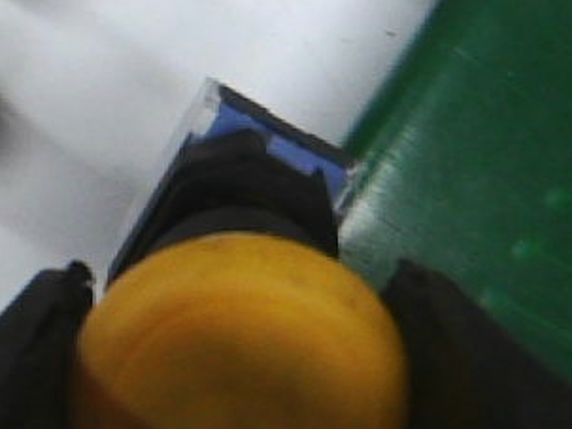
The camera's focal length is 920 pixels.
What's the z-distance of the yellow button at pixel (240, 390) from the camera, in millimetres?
Around 103 mm.
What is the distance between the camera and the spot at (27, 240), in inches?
That's 10.8 in.
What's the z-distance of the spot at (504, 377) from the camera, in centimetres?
About 9.6 cm from the camera.
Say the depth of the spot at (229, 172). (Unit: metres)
Depth: 0.149 m.
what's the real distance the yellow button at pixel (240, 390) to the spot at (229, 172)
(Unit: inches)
approx 2.1 in
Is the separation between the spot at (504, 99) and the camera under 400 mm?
Yes
